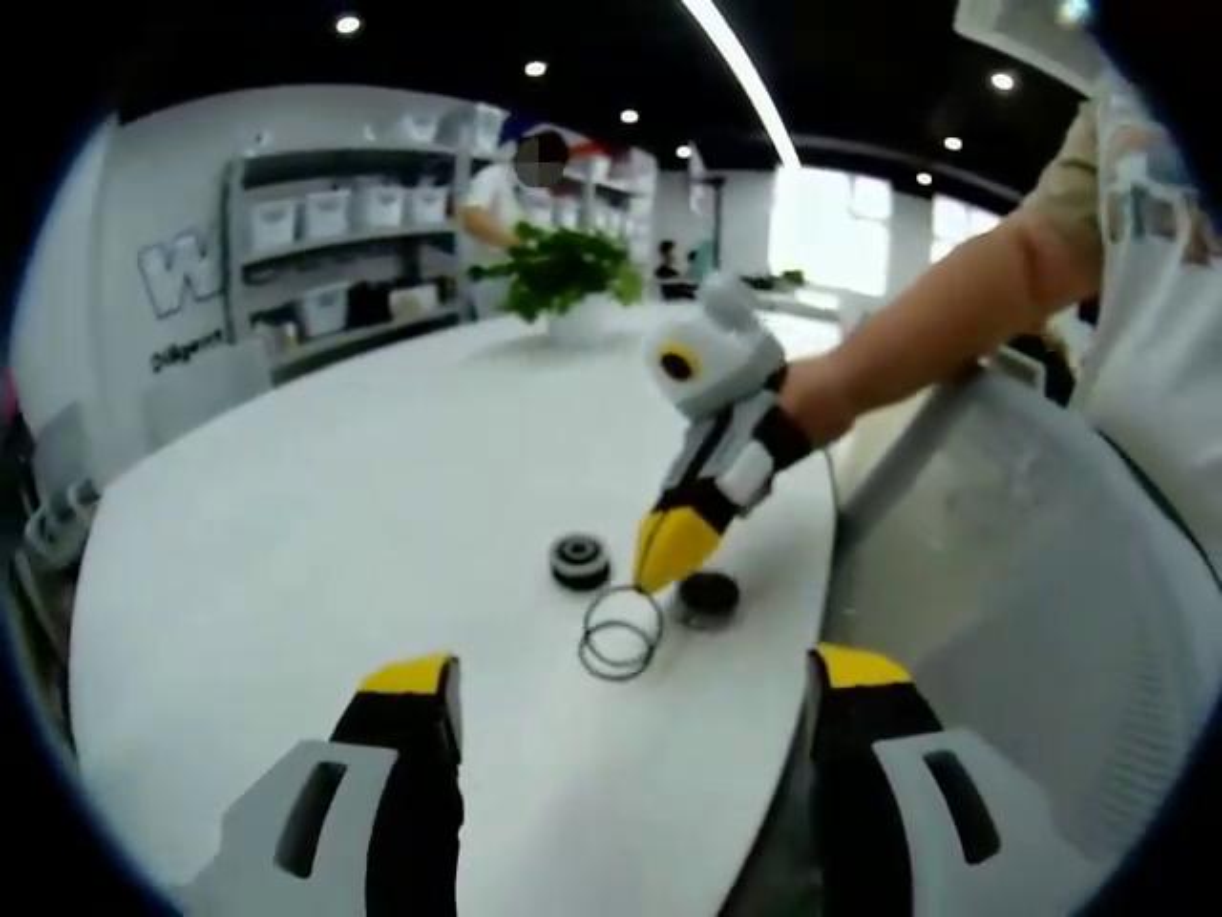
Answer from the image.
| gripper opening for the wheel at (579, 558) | 4 cm |
